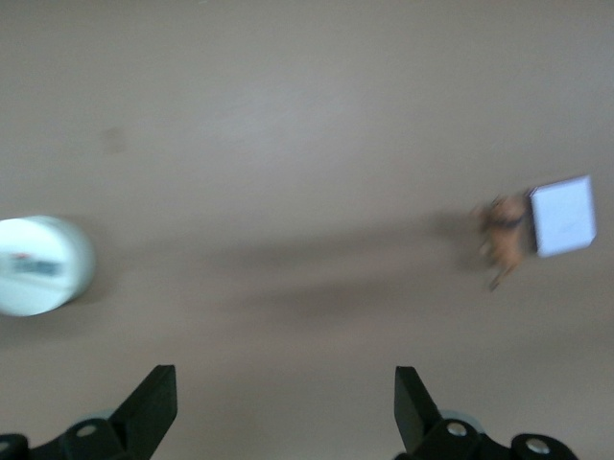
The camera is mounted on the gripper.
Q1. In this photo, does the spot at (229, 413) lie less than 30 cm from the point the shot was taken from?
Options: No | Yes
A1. No

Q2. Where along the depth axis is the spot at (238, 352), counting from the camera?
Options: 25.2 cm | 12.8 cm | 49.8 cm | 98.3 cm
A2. 49.8 cm

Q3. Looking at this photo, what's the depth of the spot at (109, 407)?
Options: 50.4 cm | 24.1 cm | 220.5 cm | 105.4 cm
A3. 50.4 cm

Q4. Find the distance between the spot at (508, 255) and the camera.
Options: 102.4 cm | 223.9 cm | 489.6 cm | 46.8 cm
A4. 46.8 cm

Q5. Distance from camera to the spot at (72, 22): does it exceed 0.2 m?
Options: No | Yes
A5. Yes

